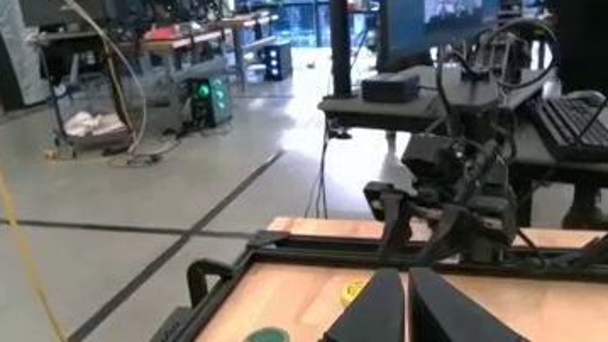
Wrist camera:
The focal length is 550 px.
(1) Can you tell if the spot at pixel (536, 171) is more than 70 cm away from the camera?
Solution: yes
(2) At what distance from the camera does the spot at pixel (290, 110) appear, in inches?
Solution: 220.0 in
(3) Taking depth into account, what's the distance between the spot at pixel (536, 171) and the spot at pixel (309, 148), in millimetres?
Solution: 3436 mm
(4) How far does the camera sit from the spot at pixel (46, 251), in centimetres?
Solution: 305.0 cm
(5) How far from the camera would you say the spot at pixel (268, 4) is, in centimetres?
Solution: 567.1 cm
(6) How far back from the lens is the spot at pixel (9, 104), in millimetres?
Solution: 6045 mm
